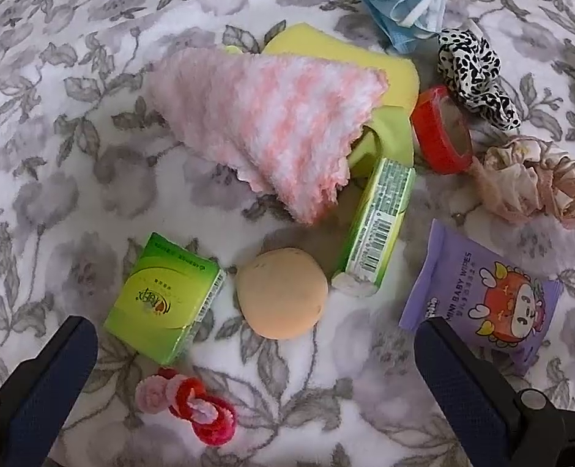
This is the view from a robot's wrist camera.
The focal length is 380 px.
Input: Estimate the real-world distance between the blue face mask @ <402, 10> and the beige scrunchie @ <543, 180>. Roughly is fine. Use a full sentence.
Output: The straight-line distance between the blue face mask @ <402, 10> and the beige scrunchie @ <543, 180> is 15 centimeters.
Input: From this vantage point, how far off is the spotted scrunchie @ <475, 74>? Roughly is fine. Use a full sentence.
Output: The camera's distance to the spotted scrunchie @ <475, 74> comes out to 20 centimeters.
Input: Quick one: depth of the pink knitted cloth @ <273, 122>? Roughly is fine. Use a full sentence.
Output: The camera's distance to the pink knitted cloth @ <273, 122> comes out to 18 centimeters.
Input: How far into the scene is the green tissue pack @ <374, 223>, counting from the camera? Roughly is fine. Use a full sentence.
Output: The distance between the lens and the green tissue pack @ <374, 223> is 17 centimeters.
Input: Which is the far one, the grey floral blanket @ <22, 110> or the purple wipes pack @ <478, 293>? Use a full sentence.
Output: Comparing how far the grey floral blanket @ <22, 110> and the purple wipes pack @ <478, 293> are from the camera, the farther is the grey floral blanket.
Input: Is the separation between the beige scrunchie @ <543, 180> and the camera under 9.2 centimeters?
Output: no
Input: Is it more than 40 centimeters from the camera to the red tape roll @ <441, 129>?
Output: no
